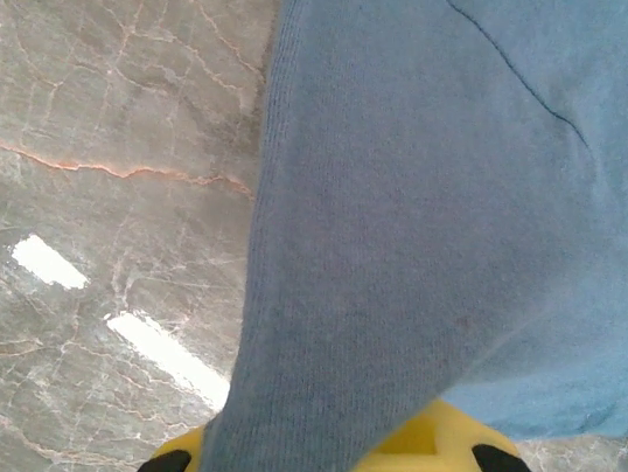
[INFO] pixel (x=8, y=396) z-depth: 16.9 cm
[INFO] pixel (x=468, y=255) range from camera: 16.3 cm
[INFO] real distance pixel (x=8, y=396) to pixel (x=235, y=228): 10.2 cm
[INFO] depth of pixel (x=244, y=42): 15.8 cm
[INFO] pixel (x=428, y=244) z-depth: 15.8 cm
[INFO] pixel (x=235, y=228) observed depth: 17.0 cm
[INFO] pixel (x=511, y=330) distance from viewpoint: 16.4 cm
[INFO] pixel (x=499, y=438) distance from lens: 6.5 cm
